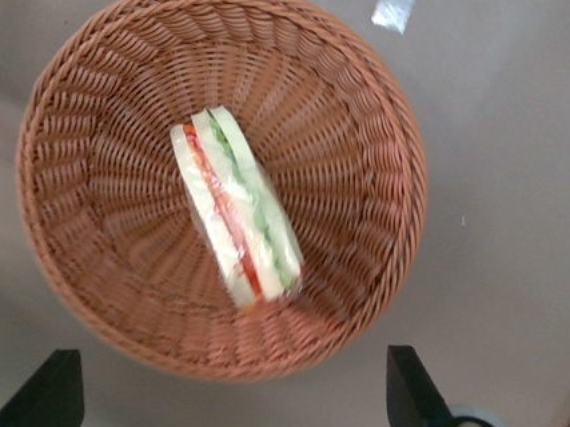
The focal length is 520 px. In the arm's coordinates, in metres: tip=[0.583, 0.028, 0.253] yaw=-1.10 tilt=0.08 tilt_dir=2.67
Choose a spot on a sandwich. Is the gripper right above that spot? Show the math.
Sandwich: pixel (243, 218)
Where the gripper would land: (266, 186)
Gap right in the picture ≈ -0.014 m
Gap up in the picture ≈ -0.016 m
Picture right, in the arm's axes = (cos(yaw), sin(yaw)) = (cos(-1.10), sin(-1.10)) = (0.454, -0.891)
Picture up, in the arm's axes = (-sin(yaw), cos(yaw)) = (0.891, 0.454)
Move = gap right · picture right + gap up · picture up = -0.014 · (0.454, -0.891) + (-0.016) · (0.891, 0.454) = (-0.021, 0.005) m
New position = tip + move = (0.583, 0.028) + (-0.021, 0.005) = (0.562, 0.033) m
Distance to move = √((-0.021)² + 0.005²) = 0.022 m
Lined up (within 0.02 m)? 0.022 ≥ 0.02, so no
